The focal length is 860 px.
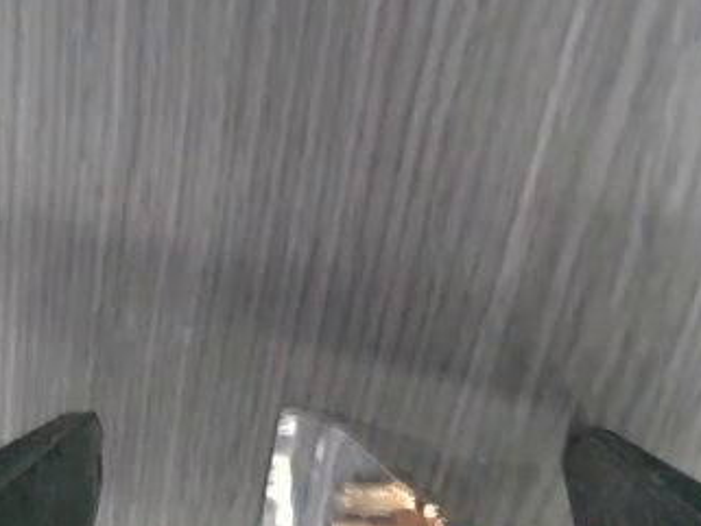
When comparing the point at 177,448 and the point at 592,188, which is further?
the point at 177,448

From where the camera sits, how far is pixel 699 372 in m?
0.142

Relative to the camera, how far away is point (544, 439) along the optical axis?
15.0 cm

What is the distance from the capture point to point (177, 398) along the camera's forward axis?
0.529ft

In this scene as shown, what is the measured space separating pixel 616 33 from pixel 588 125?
0.014 m

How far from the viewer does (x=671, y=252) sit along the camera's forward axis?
137mm

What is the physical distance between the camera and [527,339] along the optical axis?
14.5 cm

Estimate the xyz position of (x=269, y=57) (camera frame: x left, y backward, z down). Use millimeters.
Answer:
(13, -141, -33)

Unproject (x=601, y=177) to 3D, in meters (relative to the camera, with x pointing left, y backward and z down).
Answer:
(-0.039, -0.136, -0.013)

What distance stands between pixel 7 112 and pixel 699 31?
113mm

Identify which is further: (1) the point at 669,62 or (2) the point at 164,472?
(2) the point at 164,472

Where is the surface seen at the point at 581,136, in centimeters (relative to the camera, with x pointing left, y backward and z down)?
(-3.6, -13.4, -1.9)

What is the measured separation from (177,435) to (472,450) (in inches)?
2.23

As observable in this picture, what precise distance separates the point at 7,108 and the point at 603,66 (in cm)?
10.0

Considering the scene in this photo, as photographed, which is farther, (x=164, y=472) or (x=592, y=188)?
(x=164, y=472)

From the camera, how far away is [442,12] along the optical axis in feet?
0.441

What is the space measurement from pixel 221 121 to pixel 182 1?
2.0 cm

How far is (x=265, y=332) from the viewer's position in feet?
0.506

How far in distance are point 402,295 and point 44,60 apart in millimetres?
73

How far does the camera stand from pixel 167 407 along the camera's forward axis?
162 millimetres

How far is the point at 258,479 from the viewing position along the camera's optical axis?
0.163m
